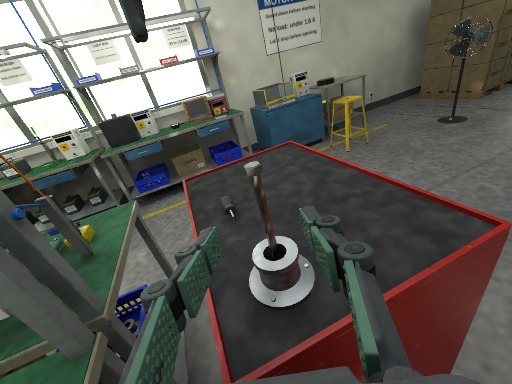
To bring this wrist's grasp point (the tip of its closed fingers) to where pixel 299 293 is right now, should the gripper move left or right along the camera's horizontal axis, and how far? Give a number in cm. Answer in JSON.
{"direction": "right", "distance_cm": 5.9}

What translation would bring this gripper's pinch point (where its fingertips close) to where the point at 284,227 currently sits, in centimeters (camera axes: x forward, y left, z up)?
(29.1, -5.7, -3.7)

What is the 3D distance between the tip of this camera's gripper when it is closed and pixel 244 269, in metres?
0.241

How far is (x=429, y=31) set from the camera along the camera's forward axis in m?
3.848

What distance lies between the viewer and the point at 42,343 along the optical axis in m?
0.522

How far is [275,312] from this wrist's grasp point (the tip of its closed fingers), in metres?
0.192

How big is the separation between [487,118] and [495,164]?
141.3 centimetres

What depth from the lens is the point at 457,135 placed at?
8.815ft

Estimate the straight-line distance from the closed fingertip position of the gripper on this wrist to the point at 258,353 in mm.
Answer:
188

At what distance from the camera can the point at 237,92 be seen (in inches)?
136.61

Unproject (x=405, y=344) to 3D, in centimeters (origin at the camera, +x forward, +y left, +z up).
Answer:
(36.1, -24.6, -25.1)

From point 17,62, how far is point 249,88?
9.143 feet

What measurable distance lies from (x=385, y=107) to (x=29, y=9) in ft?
18.068

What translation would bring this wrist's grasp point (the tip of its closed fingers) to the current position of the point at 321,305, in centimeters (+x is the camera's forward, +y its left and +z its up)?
(13.3, -8.6, -11.7)

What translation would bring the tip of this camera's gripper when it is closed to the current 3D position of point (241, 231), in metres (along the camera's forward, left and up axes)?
(0.313, 0.034, -0.049)

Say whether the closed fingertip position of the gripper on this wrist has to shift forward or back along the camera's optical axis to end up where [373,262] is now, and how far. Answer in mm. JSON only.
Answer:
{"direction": "back", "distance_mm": 68}

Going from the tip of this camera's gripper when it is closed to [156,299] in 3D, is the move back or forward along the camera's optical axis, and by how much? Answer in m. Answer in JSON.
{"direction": "back", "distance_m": 0.062}

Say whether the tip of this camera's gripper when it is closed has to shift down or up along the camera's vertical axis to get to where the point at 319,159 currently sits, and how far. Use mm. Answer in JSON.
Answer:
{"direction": "up", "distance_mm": 142}

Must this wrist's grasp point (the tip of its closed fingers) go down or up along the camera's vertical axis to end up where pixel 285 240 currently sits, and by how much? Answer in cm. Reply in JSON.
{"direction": "down", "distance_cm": 3.7}

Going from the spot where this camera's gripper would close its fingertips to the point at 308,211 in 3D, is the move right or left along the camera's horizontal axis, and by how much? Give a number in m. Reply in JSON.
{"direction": "right", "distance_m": 0.037}
